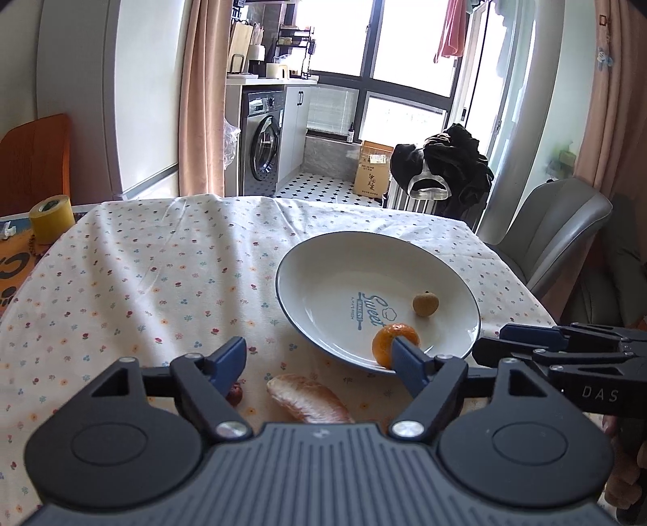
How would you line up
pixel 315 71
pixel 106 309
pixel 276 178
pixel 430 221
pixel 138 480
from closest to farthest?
pixel 138 480 < pixel 106 309 < pixel 430 221 < pixel 276 178 < pixel 315 71

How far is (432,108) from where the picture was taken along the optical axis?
7.633 ft

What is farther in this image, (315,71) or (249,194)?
(315,71)

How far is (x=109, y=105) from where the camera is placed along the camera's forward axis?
0.632 meters

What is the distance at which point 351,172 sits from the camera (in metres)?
2.754

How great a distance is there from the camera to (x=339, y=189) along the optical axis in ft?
8.419

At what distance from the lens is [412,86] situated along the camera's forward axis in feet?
7.370

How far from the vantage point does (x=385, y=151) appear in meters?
2.290

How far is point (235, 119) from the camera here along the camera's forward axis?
1400 mm

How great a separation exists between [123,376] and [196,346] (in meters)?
0.179

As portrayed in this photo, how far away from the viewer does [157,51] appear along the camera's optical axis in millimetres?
698

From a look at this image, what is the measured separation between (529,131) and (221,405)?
1408mm

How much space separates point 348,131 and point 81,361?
2840mm

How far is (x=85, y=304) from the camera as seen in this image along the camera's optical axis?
25.1 cm

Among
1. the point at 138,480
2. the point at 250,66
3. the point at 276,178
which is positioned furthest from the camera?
the point at 276,178

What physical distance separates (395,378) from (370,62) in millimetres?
2791

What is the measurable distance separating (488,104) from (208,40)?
5.546ft

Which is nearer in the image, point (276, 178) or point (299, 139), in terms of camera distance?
point (276, 178)

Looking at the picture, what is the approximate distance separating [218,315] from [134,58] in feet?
2.971

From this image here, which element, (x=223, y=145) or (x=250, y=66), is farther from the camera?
(x=250, y=66)

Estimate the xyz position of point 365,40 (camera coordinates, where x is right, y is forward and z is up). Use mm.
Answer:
(412, 2120, 2074)

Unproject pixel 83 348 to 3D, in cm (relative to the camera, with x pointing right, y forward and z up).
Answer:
(-22.0, 20.9, -7.4)

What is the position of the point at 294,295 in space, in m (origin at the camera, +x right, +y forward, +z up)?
(-0.024, 0.285, -0.025)
